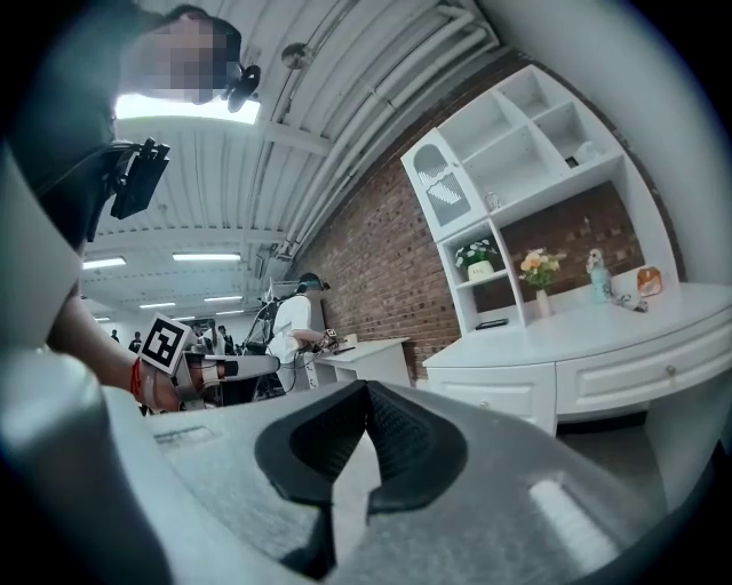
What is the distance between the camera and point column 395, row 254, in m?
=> It's roughly 1.502m from the lens.
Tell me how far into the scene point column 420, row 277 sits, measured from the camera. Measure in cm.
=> It's 131.9cm away.
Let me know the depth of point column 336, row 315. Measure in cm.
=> Its depth is about 234.9cm.
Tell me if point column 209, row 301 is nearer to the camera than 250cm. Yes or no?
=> no
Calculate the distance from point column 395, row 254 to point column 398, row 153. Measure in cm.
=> About 100.0cm apart.
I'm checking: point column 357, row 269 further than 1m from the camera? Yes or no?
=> yes
